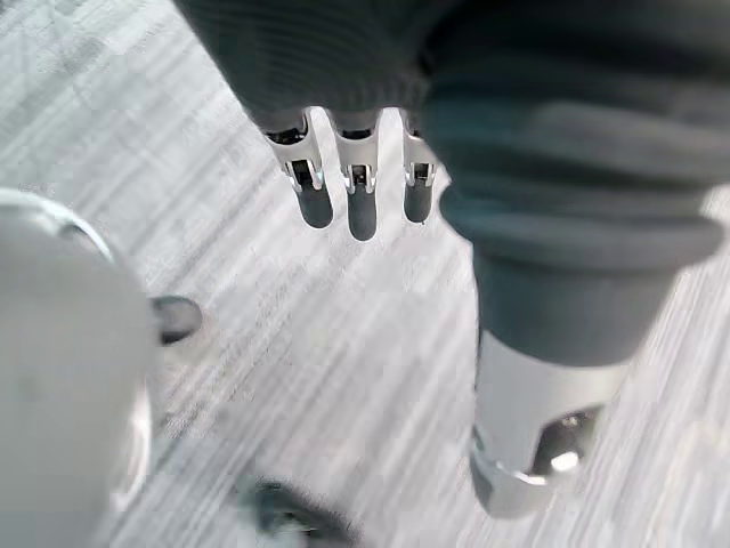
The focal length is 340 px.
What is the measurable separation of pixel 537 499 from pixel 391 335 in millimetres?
484

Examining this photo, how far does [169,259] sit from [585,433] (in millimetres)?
535

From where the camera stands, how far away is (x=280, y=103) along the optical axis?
0.075m

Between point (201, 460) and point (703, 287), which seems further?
point (703, 287)

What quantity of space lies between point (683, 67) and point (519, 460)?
0.085 m

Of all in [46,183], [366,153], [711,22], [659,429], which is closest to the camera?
[711,22]

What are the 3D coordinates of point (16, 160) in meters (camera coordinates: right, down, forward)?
(-0.465, -0.158, 0.439)

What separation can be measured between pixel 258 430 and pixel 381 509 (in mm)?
230

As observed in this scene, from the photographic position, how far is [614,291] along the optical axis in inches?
2.00

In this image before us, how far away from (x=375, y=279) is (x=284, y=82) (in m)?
0.516

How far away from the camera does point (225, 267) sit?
0.511m

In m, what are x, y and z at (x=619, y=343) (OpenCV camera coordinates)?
(0.046, 0.011, 0.066)

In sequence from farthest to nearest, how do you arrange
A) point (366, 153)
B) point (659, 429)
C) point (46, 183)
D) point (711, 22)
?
1. point (659, 429)
2. point (46, 183)
3. point (366, 153)
4. point (711, 22)

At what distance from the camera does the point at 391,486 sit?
1.796 ft

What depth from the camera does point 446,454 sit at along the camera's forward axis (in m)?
0.583

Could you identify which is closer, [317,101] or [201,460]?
[317,101]

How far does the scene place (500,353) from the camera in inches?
2.91

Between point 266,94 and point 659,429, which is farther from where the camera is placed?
point 659,429

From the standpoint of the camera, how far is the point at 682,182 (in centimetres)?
4.9

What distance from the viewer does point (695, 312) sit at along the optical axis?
833 mm

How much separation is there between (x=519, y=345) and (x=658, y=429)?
957mm

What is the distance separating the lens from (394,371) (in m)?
0.572

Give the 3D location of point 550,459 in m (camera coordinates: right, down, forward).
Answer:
(0.042, 0.043, 0.083)
